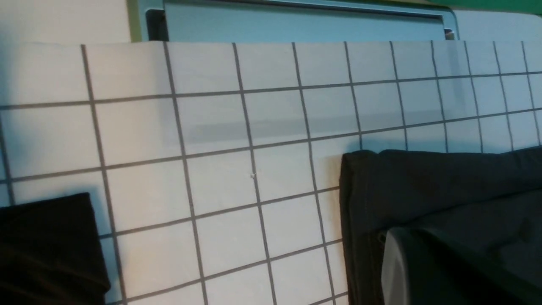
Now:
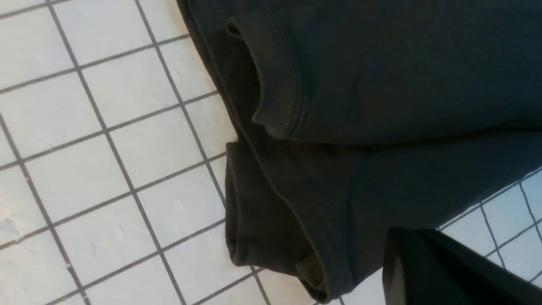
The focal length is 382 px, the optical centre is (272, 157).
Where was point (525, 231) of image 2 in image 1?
out of view
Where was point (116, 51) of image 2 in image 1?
out of view
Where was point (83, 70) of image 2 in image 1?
out of view
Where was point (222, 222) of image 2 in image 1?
out of view
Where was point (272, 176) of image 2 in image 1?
out of view
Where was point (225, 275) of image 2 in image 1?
out of view
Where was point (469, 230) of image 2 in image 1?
out of view
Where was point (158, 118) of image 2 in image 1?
out of view
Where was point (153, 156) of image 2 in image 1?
out of view
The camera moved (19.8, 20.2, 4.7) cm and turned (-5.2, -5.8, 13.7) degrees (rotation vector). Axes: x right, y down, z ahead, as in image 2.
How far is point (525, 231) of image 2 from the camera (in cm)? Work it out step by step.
Same point in image 1: out of view, so can't triangulate
Depth by eye ≈ 32.4 cm
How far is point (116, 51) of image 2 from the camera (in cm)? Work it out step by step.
Same point in image 1: out of view, so can't triangulate
Depth by eye ≈ 22.6 cm
